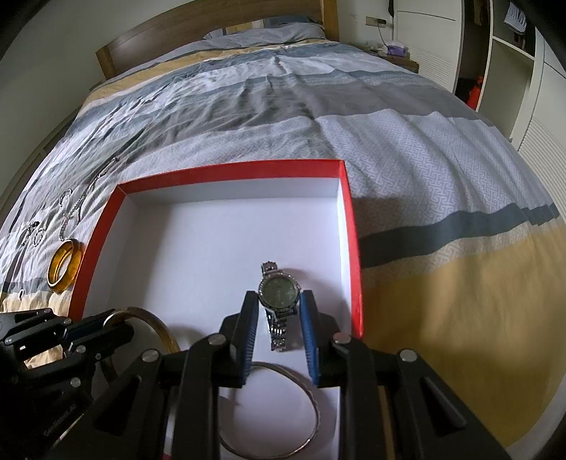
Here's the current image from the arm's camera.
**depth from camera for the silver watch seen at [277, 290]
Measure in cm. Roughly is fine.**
about 12 centimeters

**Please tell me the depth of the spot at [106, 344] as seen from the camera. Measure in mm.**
about 96 millimeters

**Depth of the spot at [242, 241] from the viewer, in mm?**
about 160 millimeters

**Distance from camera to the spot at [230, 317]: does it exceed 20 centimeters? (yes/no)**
no

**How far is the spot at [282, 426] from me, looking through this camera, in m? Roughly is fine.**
about 0.09 meters

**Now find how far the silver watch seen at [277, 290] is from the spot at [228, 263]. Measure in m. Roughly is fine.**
about 0.05 meters

